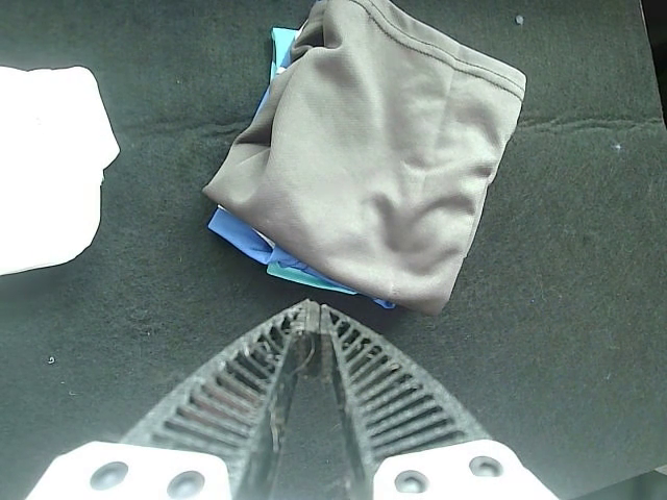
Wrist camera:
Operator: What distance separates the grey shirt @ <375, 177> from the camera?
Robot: Around 29.6 centimetres.
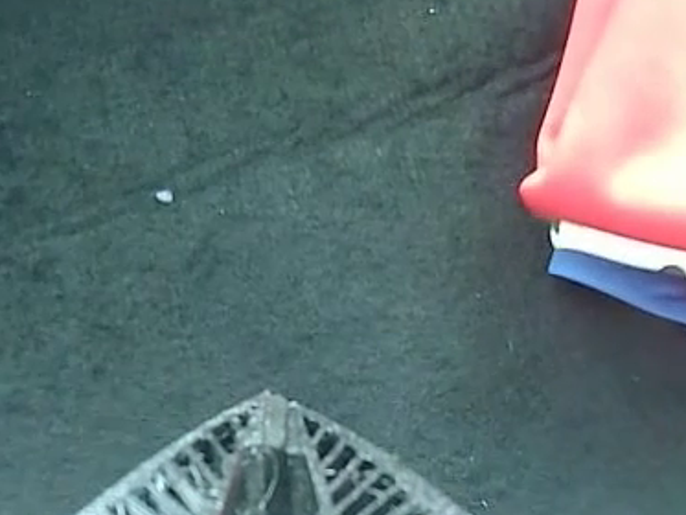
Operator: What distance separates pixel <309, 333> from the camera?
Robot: Around 27.9 centimetres.
